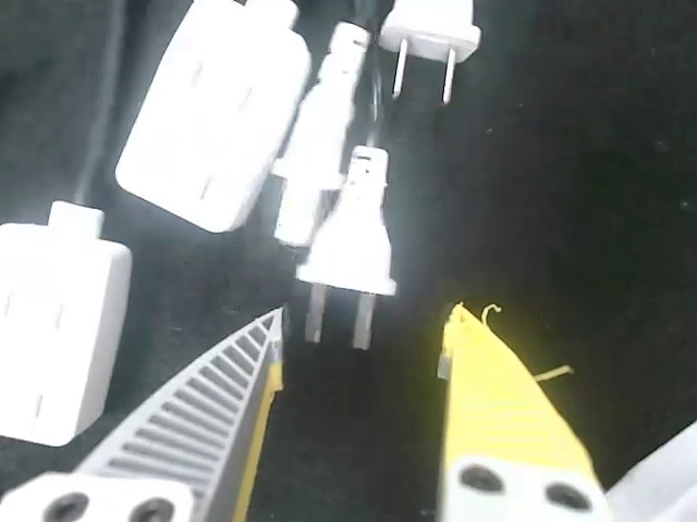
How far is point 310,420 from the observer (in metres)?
0.14

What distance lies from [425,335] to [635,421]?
68mm

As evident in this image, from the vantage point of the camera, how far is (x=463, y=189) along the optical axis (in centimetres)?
13.7

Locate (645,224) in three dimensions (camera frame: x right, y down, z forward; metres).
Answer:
(0.088, -0.008, 0.141)

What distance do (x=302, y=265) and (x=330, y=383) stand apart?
37 mm

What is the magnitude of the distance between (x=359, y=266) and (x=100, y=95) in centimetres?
7.7

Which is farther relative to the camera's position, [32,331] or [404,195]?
[404,195]

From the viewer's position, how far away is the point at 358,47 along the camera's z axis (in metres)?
0.12

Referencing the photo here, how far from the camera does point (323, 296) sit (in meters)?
0.14

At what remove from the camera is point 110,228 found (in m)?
0.13

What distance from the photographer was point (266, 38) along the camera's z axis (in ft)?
0.37

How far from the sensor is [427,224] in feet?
0.45

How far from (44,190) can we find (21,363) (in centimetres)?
4.5

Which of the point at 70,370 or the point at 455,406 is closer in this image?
the point at 455,406

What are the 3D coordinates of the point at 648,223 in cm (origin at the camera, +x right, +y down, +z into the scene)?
(8.9, -0.9, 14.1)

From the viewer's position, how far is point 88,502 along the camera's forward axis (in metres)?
0.07

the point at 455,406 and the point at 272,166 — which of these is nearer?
the point at 455,406
